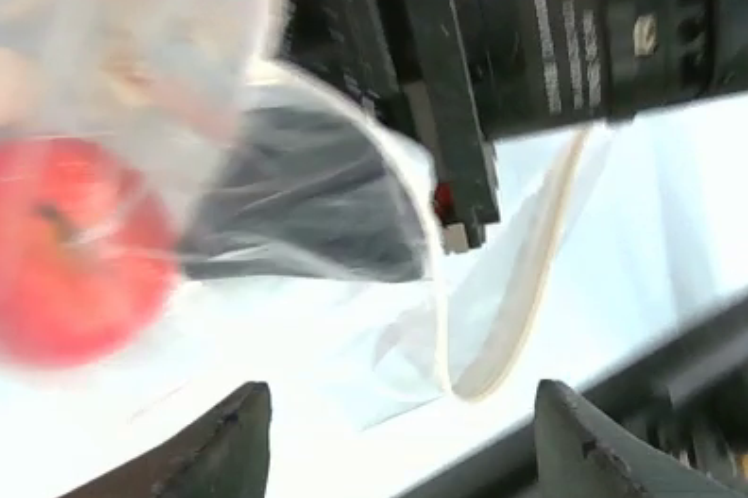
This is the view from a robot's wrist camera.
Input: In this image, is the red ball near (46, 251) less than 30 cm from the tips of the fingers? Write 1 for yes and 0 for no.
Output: 1
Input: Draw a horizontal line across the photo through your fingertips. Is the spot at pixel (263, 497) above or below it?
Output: below
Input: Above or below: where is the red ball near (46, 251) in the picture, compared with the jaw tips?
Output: above
